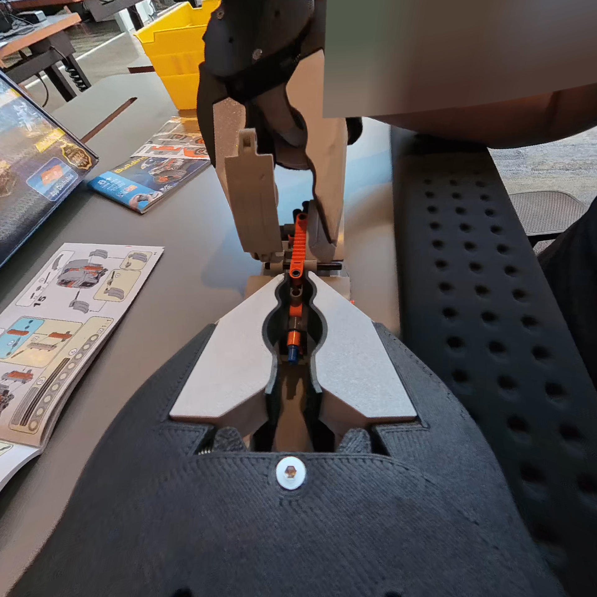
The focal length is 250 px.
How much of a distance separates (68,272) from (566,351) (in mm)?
413

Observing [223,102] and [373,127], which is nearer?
[223,102]

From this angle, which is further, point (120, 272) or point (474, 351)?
point (120, 272)

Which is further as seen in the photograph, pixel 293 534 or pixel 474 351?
pixel 474 351

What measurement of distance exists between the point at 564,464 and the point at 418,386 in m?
0.120

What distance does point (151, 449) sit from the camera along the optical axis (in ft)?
0.190

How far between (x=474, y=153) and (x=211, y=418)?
34.4 cm

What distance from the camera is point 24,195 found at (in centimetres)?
26.4

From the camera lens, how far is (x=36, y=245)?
0.289m

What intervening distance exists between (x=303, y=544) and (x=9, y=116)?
0.444 m

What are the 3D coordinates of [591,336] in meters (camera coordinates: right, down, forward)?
(0.197, 0.025, 0.168)

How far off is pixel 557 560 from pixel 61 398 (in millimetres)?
289

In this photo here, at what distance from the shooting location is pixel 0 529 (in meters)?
0.146

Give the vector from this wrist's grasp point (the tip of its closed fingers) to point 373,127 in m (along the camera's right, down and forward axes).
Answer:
(0.108, -0.231, 0.206)

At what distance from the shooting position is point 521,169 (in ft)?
4.347

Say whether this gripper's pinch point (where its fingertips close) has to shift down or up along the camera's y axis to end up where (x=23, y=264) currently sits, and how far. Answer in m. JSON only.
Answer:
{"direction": "up", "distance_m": 0.023}

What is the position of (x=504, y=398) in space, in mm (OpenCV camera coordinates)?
(114, 55, 139)

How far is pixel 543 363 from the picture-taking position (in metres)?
0.147

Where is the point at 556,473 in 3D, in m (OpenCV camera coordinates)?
(0.123, 0.084, 0.119)

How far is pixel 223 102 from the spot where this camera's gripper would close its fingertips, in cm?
11.9

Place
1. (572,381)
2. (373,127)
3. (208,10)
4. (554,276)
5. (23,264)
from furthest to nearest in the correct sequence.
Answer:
(208,10) > (373,127) > (23,264) > (554,276) > (572,381)

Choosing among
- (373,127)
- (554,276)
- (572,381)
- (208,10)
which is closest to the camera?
(572,381)

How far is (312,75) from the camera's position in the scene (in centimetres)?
13.9

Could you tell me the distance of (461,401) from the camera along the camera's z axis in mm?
140

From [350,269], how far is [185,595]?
0.209m

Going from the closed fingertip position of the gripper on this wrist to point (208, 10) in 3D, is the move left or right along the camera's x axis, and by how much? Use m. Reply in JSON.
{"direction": "left", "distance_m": 0.171}

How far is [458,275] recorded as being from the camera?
184 mm
